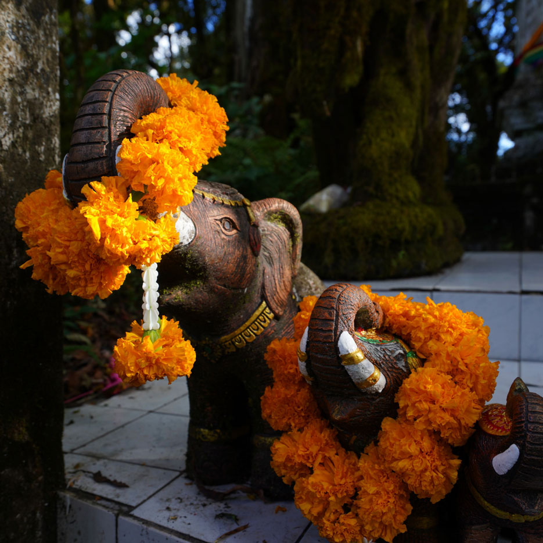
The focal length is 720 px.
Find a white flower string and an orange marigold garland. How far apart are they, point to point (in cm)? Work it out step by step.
White flower string: at (150, 299), depth ≈ 57.6 cm
Orange marigold garland: at (129, 222), depth ≈ 53.3 cm
Gap in the image plane ≈ 5.9 cm
Depth gap = 57.6 − 53.3 = 4.3 cm
Straight-line distance = √(gap in the image plane² + depth gap²) = √(5.9² + 4.3²) = 7.3 cm
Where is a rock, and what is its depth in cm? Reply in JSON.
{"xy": [326, 199], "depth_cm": 147.1}
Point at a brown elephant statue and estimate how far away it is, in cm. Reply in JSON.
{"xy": [211, 288], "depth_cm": 64.8}
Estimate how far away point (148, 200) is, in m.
0.561
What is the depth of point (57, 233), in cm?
54.8
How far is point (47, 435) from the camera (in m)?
0.750
